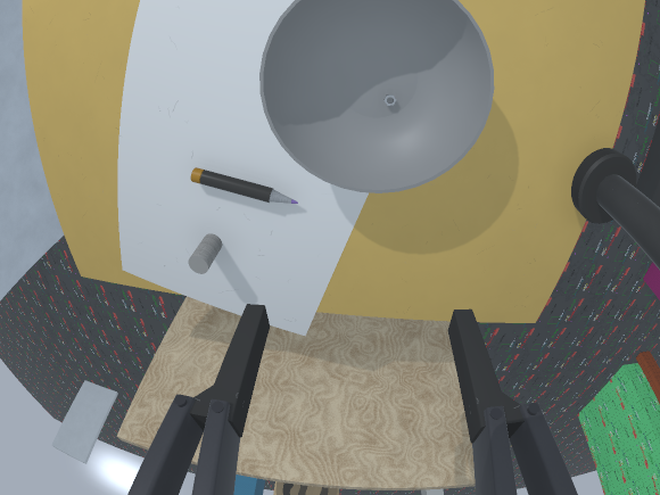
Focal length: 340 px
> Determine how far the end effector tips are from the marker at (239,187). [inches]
9.2 in.
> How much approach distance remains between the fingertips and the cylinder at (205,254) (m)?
0.173 m.
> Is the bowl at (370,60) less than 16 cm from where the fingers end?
No.
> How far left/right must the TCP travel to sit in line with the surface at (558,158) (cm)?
21.0 cm right.
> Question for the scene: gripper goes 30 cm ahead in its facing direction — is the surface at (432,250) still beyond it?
No.
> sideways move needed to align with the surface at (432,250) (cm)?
8.1 cm right.
